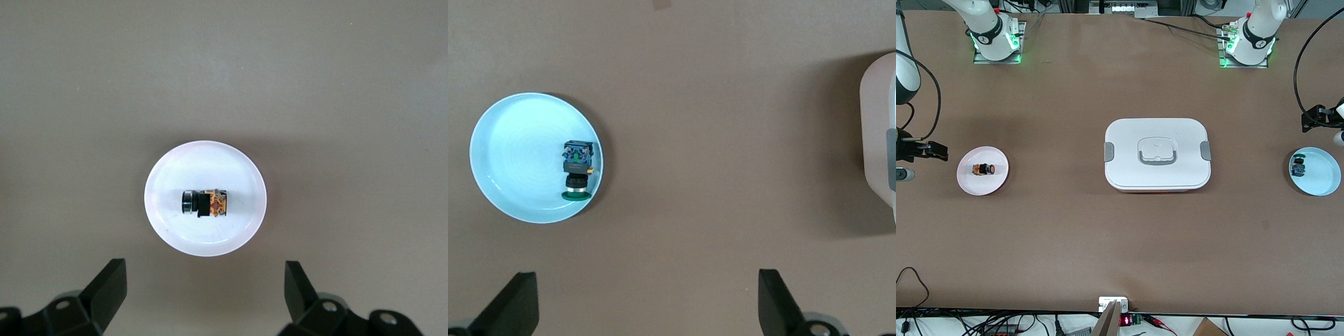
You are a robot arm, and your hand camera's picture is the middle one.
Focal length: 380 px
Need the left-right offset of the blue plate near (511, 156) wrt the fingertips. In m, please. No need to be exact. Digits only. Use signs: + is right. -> -0.22
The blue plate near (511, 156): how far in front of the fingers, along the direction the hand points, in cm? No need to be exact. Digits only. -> 37
